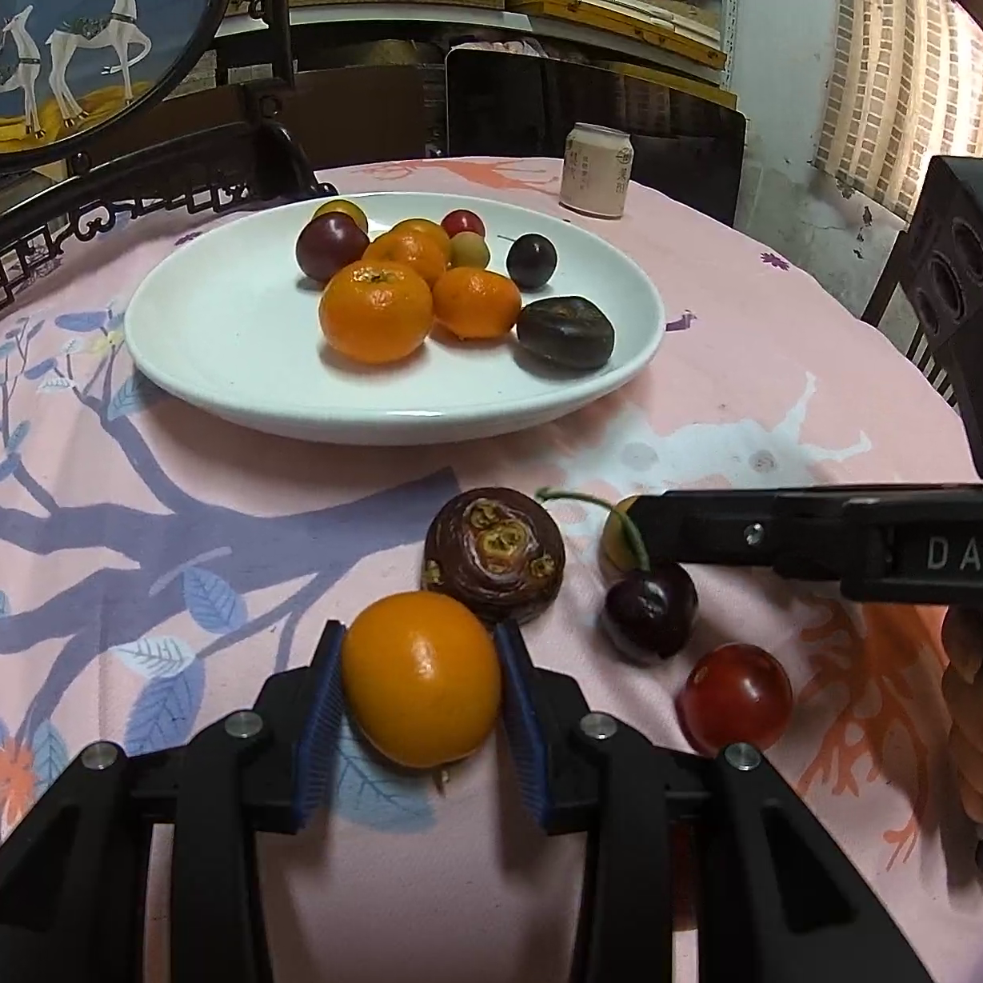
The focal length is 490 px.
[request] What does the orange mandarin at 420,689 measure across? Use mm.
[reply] 35 mm
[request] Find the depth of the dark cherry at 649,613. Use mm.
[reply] 113 mm
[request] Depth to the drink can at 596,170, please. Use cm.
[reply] 34.8 cm
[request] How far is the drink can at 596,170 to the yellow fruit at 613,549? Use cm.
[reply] 39.4 cm
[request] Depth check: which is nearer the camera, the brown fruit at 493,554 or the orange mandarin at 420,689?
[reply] the orange mandarin
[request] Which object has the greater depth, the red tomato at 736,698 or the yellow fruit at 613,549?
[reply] the yellow fruit
